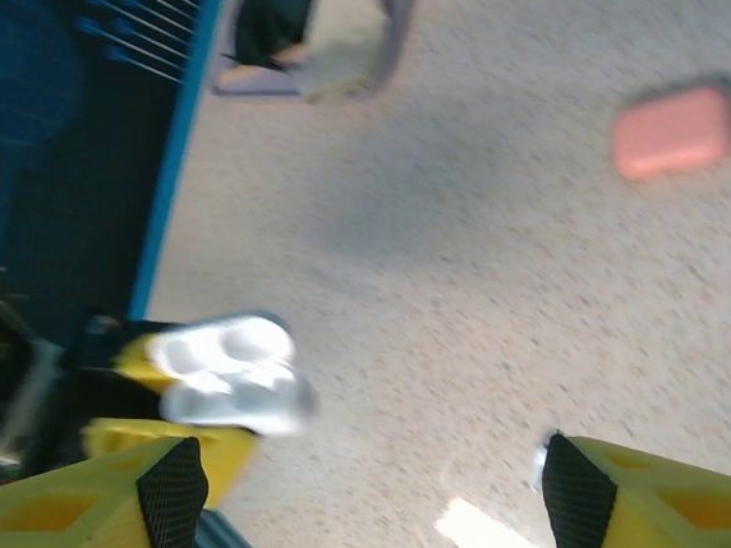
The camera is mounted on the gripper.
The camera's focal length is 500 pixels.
1. What's the z-distance of pixel (400, 434) from the camera? (Unit: centimeters) A rough figure will do. Spell it out.
thirty-eight centimetres
2. Report the depth value at the white case at (230, 371). (Unit: centimeters) A rough figure will do. Spell it out.
nineteen centimetres
3. Please report the distance between the lens and pixel (699, 528). (Unit: centimeters) A rough figure will do. Spell it out.
six centimetres
4. From this vantage point, how far off is pixel (326, 216)? (Unit: centimeters) A rough figure will do. Spell it out.
forty-seven centimetres
5. Find the depth of pixel (500, 228). (Unit: centimeters) A rough figure will do. Spell it out.
thirty-five centimetres
6. What's the depth to pixel (720, 502)? (Unit: centimeters) A rough figure will do. Spell it out.
seven centimetres
7. Could you tell me how far apart pixel (561, 362) and the white case at (230, 371) really are? (Unit: centimeters) A rough figure will do. Spell it out.
twenty-one centimetres
8. Looking at this photo, what's the depth of pixel (279, 299)? (Unit: centimeters) A rough figure will do. Spell it out.
fifty centimetres
